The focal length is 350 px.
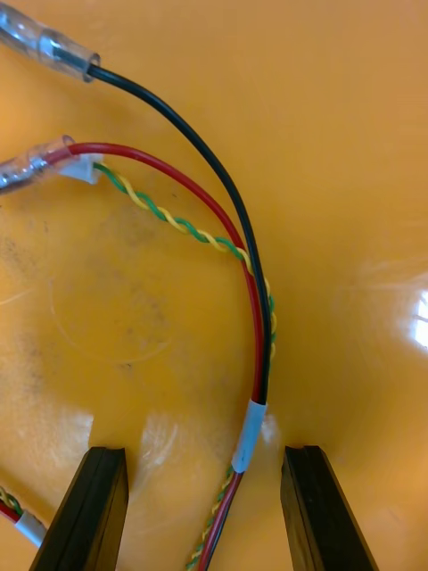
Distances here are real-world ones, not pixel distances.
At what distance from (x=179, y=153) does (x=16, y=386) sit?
71 millimetres

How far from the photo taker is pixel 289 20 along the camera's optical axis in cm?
6.6

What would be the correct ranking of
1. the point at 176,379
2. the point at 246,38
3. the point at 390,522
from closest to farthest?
the point at 246,38 → the point at 176,379 → the point at 390,522

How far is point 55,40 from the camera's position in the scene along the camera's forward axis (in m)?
0.063

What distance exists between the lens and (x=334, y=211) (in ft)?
0.258

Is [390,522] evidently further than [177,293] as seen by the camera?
Yes

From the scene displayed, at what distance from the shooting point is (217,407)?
0.095m

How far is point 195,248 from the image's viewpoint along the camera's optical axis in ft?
0.263

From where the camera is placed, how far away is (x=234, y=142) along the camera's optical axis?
0.240 ft

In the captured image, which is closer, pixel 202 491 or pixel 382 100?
pixel 382 100

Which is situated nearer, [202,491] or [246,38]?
[246,38]

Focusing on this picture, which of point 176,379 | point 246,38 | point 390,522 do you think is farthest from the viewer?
point 390,522

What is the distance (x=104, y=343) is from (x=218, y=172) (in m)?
0.049

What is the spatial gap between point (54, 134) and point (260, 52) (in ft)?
0.145

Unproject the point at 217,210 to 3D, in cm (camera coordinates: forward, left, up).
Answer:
(7.7, -0.2, 1.6)

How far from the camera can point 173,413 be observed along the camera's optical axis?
9.5 cm

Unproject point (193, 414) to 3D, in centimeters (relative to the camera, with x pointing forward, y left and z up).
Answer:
(9.5, 0.4, -3.5)

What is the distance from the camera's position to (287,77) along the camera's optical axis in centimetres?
7.0

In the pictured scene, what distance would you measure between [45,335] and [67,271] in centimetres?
1.8

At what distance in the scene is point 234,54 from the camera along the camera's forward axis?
0.068 meters

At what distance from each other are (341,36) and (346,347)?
6.9 centimetres

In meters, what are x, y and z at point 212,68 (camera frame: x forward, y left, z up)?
(0.069, -0.001, 0.043)

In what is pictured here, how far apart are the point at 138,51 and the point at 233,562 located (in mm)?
146
